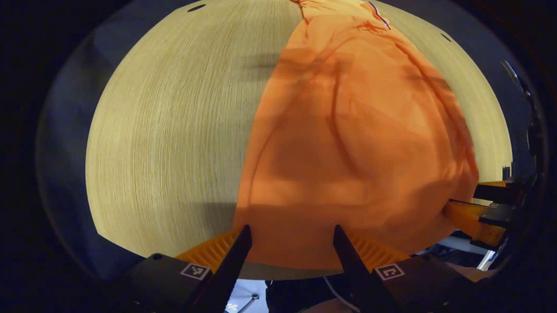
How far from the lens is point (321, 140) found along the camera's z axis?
0.495ft

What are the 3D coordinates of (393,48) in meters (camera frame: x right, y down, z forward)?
(0.180, -0.202, 0.171)

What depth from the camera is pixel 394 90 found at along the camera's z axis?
15.9cm

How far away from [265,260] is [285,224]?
50mm

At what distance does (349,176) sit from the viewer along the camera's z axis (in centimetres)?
14.6

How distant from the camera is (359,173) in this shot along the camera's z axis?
14.5 centimetres

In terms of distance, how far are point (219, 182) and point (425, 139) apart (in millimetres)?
238

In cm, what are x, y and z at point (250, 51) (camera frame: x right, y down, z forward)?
(-3.7, -14.9, 17.2)

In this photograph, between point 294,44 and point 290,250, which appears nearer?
point 290,250

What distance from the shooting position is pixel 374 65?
16.5 centimetres

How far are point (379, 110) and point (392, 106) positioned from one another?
0.02m

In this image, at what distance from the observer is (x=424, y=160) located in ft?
0.47

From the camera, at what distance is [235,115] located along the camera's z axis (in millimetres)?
156

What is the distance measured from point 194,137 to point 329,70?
166mm

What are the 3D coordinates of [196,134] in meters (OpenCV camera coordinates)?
(-0.082, -0.025, 0.154)

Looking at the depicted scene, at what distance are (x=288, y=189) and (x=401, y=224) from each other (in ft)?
0.44

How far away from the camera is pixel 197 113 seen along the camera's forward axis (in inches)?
6.23

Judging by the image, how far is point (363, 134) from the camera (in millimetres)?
148

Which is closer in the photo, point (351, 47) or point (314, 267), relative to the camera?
point (314, 267)

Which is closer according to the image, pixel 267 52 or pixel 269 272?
pixel 269 272

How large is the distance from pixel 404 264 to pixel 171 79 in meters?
0.31
